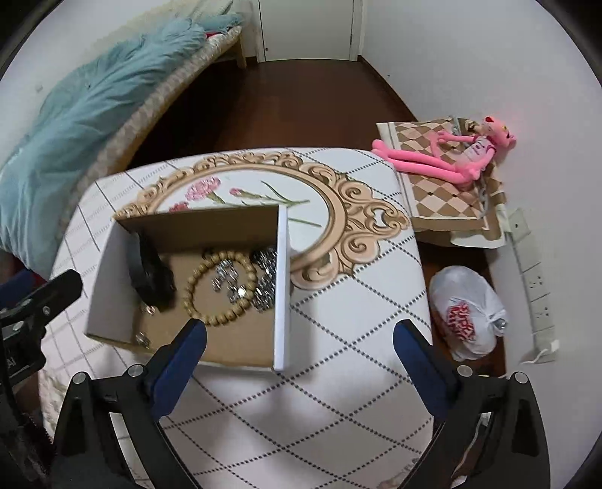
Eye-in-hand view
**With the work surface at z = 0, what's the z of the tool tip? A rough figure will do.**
The tips are 8cm up.

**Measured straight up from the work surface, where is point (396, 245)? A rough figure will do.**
Its height is 0cm.

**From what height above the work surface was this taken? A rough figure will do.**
The camera is at 21cm.

